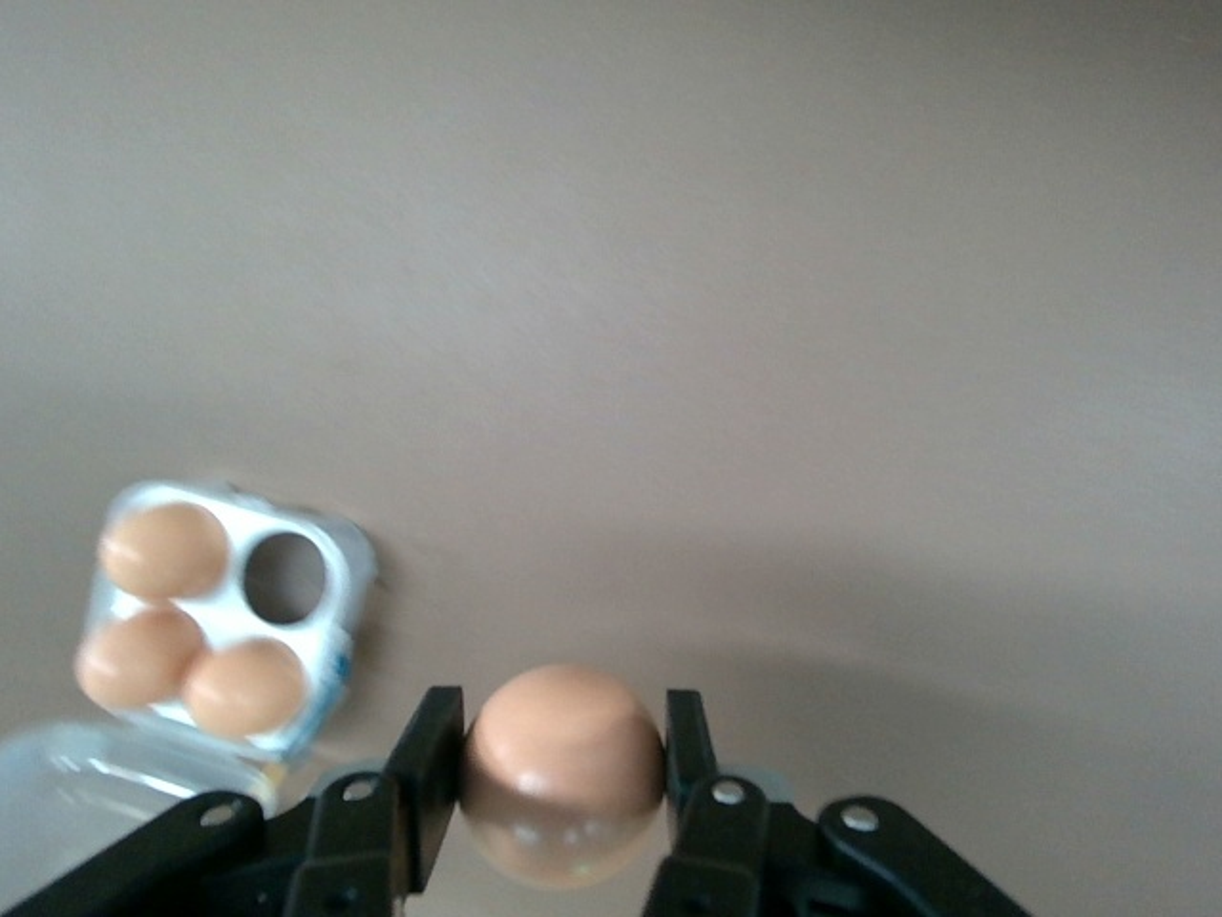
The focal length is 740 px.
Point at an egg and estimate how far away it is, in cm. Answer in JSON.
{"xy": [163, 553], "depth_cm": 28.7}
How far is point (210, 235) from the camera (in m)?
0.328
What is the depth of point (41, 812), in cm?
34.1
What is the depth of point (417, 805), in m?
0.122
